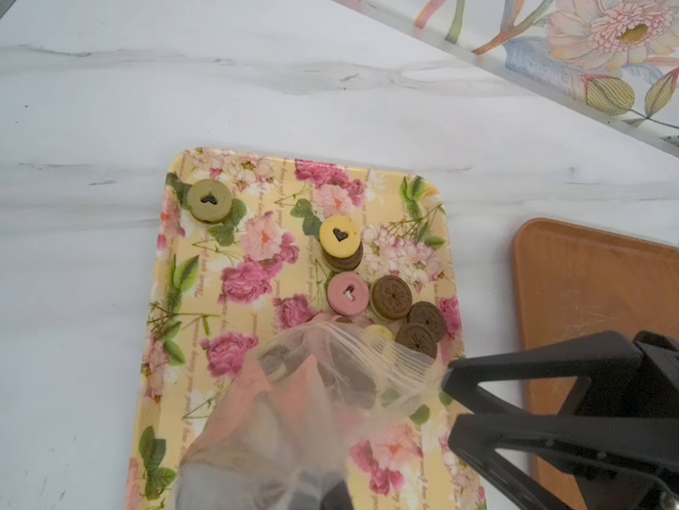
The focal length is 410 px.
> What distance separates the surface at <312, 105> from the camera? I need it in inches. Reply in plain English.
Seen from the camera, the surface at <312, 105> lies at a depth of 13.8in.
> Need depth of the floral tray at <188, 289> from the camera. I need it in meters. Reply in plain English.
The distance from the camera to the floral tray at <188, 289> is 0.263m.
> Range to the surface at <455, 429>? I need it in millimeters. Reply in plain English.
Measured from the camera, the surface at <455, 429> is 167mm away.
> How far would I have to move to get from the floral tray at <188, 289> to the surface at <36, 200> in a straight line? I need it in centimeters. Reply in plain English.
Measured point to point, the floral tray at <188, 289> and the surface at <36, 200> are 11.3cm apart.
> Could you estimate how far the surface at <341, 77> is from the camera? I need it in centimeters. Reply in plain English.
The camera sees the surface at <341, 77> at a depth of 37.2cm.
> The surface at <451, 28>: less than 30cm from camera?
no
